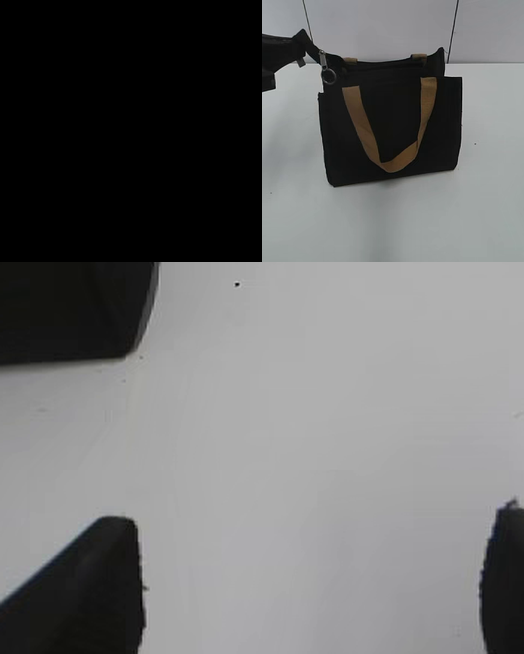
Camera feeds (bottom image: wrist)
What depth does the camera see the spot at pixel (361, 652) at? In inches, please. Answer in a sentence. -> Seen from the camera, the spot at pixel (361, 652) lies at a depth of 13.3 inches.
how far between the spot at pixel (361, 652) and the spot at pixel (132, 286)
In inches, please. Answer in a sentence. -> The distance of the spot at pixel (361, 652) from the spot at pixel (132, 286) is about 9.8 inches.
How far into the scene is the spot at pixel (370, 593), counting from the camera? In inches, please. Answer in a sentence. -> The spot at pixel (370, 593) sits 13.9 inches from the camera.
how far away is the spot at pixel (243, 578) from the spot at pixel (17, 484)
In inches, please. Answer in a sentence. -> The spot at pixel (17, 484) and the spot at pixel (243, 578) sit about 5.4 inches from each other.
